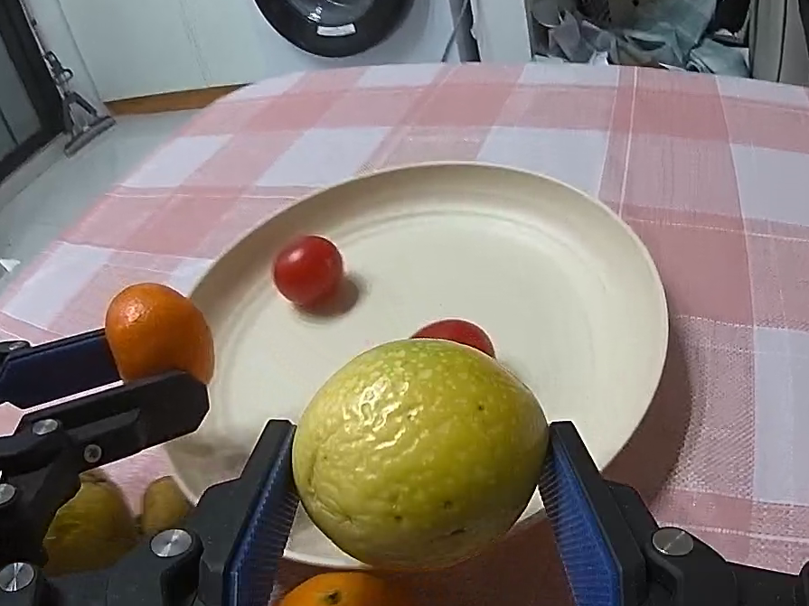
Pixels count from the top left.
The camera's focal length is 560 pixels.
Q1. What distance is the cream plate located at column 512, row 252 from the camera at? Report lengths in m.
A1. Approx. 0.238 m

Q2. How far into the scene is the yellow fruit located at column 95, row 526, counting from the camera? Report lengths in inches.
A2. Approx. 5.8 in

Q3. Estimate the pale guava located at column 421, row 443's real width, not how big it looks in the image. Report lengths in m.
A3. Approx. 0.043 m

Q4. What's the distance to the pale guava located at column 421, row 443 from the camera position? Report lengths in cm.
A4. Approx. 9.1 cm

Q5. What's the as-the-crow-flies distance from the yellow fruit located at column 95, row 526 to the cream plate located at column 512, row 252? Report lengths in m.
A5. Approx. 0.195 m

